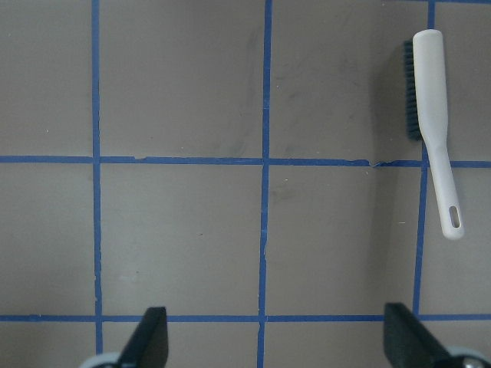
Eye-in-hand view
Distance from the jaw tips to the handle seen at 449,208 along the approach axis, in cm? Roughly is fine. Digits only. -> 30
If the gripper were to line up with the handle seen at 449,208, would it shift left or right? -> right
